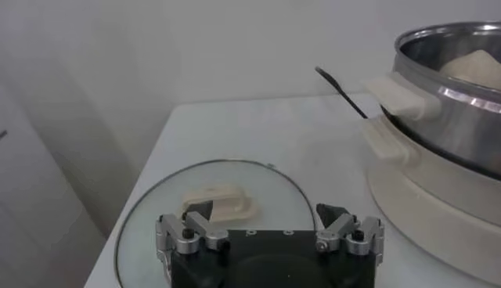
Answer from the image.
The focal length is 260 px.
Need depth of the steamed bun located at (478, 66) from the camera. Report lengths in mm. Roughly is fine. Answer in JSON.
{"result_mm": 328}

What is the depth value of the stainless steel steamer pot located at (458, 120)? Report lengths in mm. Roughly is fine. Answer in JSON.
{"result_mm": 237}

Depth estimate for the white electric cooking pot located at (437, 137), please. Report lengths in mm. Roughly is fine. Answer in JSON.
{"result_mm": 259}

